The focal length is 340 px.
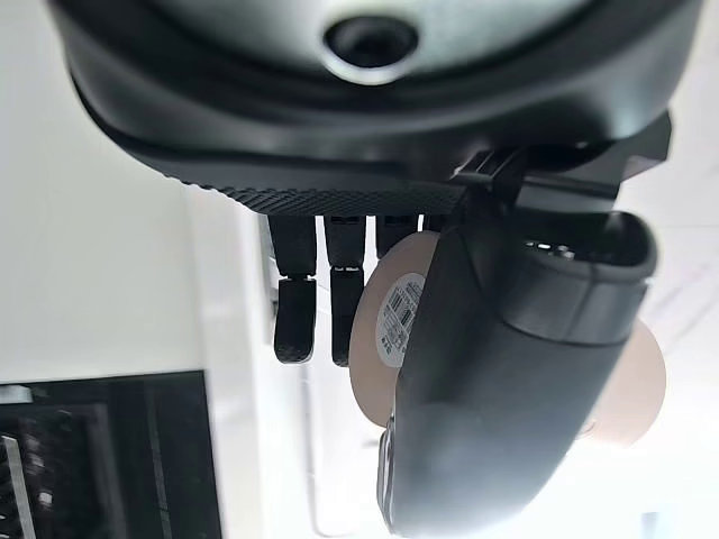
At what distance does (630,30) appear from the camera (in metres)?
0.043

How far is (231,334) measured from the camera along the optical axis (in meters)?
0.314

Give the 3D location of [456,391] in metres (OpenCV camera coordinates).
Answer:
(0.016, 0.021, 0.067)

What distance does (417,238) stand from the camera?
10.8 centimetres

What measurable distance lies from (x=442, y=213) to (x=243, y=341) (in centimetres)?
26.0

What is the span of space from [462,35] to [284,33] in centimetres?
2.3

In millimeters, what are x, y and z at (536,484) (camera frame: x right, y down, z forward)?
(34, 42, 72)

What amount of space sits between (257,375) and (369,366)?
0.233m

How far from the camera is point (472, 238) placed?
0.061 meters

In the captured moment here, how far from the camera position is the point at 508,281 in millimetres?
55

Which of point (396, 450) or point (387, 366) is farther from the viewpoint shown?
point (387, 366)

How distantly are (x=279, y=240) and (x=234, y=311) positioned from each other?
0.199 metres

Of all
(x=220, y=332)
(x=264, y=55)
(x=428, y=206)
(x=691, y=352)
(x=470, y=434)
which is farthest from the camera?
(x=691, y=352)

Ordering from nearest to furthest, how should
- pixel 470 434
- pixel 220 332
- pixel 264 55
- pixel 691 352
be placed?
1. pixel 264 55
2. pixel 470 434
3. pixel 220 332
4. pixel 691 352

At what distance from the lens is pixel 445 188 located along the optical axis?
3.34 inches

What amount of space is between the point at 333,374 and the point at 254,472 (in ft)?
1.092

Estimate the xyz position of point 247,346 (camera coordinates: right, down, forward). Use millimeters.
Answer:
(-117, 57, 310)

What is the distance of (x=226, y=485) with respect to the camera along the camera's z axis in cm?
34.1

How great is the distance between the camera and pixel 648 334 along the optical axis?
100 millimetres

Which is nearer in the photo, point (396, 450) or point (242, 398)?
point (396, 450)

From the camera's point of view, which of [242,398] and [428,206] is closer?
[428,206]

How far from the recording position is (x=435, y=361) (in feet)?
0.228

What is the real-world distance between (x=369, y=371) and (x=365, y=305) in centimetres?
2.3
